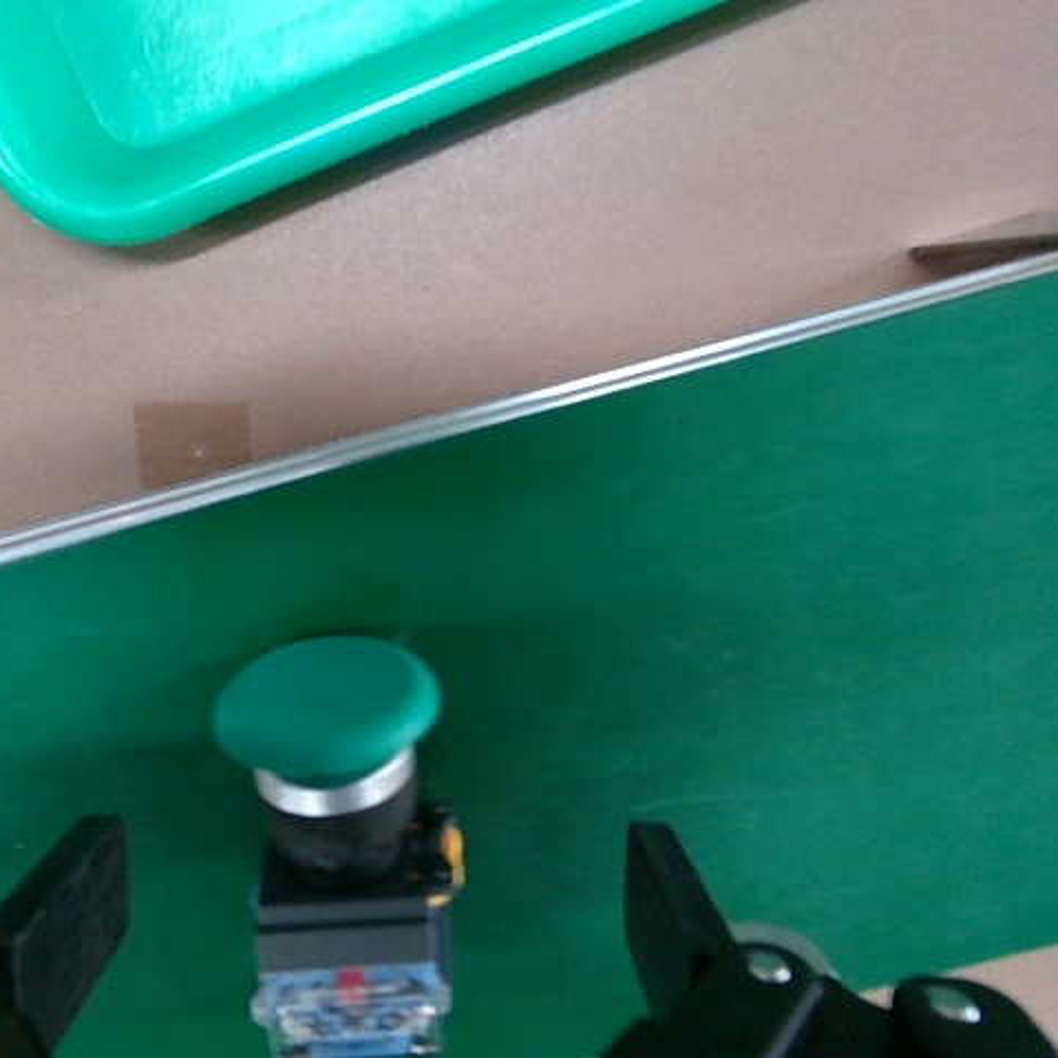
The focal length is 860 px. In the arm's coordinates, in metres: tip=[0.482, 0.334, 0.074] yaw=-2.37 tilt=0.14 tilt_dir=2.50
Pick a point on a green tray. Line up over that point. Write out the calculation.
Green tray: at (129, 120)
Going straight down, the gripper lands at: (384, 844)
Error right in the image ≈ -0.058 m
Error up in the image ≈ 0.143 m
Image right, in the arm's axes = (cos(yaw), sin(yaw)) = (cos(-2.37), sin(-2.37)) = (-0.717, -0.697)
Image up, in the arm's axes = (-sin(yaw), cos(yaw)) = (0.697, -0.717)
Move = error right × image right + error up × image up = -0.058 × (-0.717, -0.697) + 0.143 × (0.697, -0.717) = (0.141, -0.062) m
Target = tip + move = (0.482, 0.334) + (0.141, -0.062) = (0.623, 0.272) m
Length of the move = √(0.141² + (-0.062)²) = 0.154 m
Lined up already (within 0.02 m)? 0.154 ≥ 0.02, so no
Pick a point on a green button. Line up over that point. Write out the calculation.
Green button: at (319, 712)
Going straight down, the gripper lands at: (384, 844)
Error right in the image ≈ -0.010 m
Error up in the image ≈ 0.033 m
Image right, in the arm's axes = (cos(yaw), sin(yaw)) = (cos(-2.37), sin(-2.37)) = (-0.717, -0.697)
Image up, in the arm's axes = (-sin(yaw), cos(yaw)) = (0.697, -0.717)
Move = error right × image right + error up × image up = -0.010 × (-0.717, -0.697) + 0.033 × (0.697, -0.717) = (0.030, -0.017) m
Target = tip + move = (0.482, 0.334) + (0.030, -0.017) = (0.512, 0.317) m
Length of the move = √(0.030² + (-0.017)²) = 0.034 m
Lined up already (within 0.02 m)? 0.034 ≥ 0.02, so no
